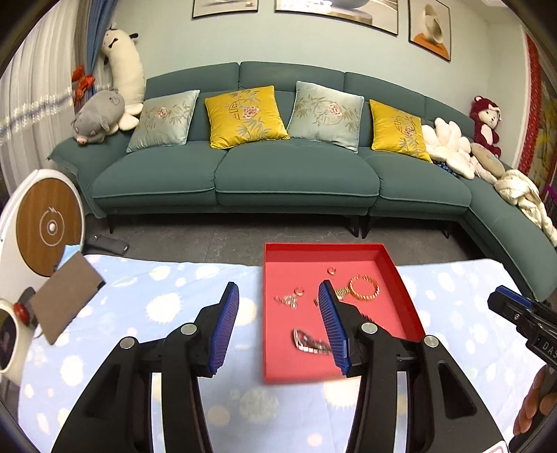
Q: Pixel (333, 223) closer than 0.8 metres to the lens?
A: no
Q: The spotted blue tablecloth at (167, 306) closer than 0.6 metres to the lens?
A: yes
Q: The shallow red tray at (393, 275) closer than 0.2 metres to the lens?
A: no
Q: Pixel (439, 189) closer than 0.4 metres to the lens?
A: no
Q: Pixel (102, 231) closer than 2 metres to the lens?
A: yes
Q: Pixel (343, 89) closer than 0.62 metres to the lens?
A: no
